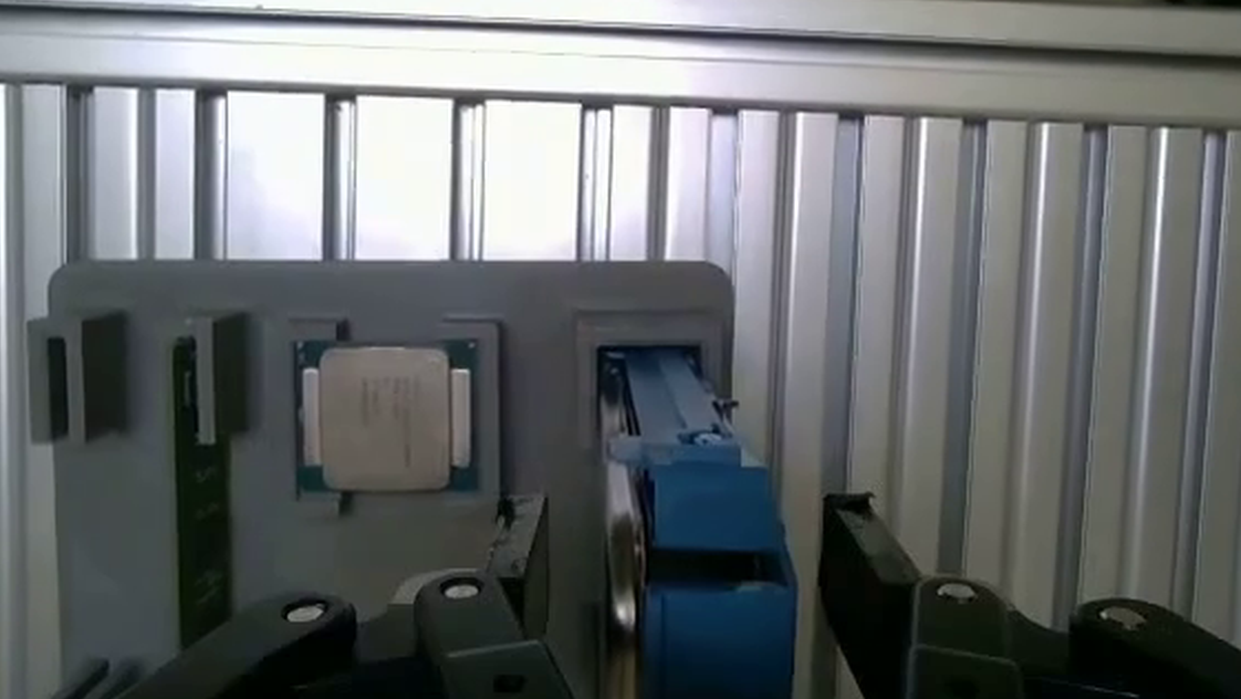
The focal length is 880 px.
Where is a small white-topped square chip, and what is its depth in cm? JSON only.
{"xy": [383, 394], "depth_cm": 25.7}
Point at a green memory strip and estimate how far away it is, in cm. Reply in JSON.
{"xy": [202, 461], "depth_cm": 25.2}
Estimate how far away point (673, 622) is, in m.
0.120
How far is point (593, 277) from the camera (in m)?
0.275
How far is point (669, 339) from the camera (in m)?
0.266
